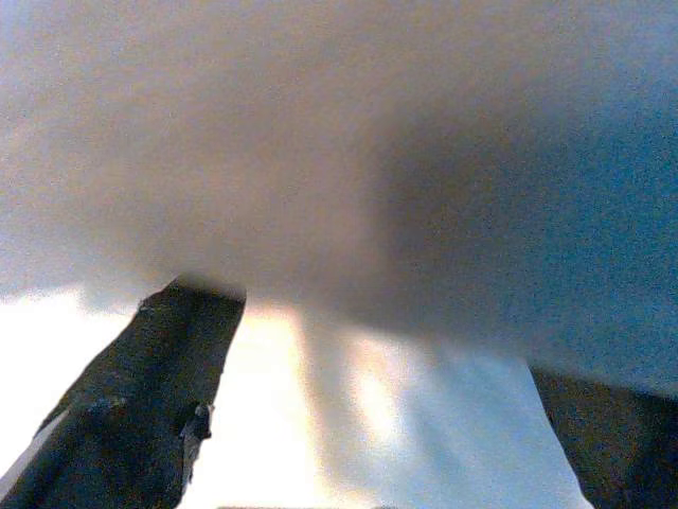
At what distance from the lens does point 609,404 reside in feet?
0.236

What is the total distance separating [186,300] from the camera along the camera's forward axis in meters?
0.078

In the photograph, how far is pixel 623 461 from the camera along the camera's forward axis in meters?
0.066

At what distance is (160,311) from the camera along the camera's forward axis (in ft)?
0.242

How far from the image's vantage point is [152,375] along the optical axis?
6.3 cm

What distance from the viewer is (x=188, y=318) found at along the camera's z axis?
0.074 metres

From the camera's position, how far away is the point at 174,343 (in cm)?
6.8

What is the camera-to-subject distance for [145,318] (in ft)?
0.238
